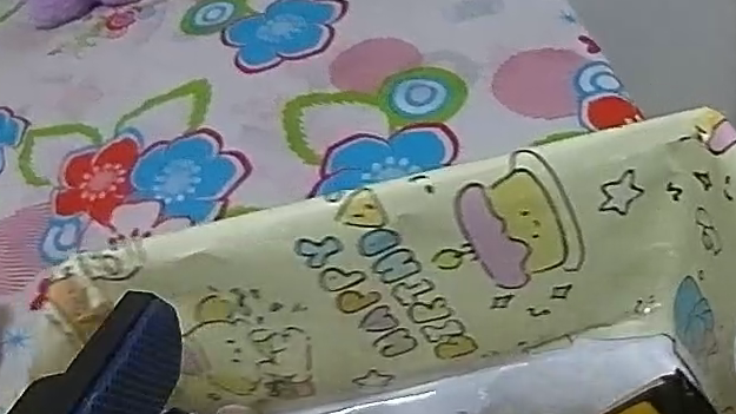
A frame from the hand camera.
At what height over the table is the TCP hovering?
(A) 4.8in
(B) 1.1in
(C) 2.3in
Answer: A
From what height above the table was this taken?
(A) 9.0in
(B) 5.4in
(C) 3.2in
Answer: A
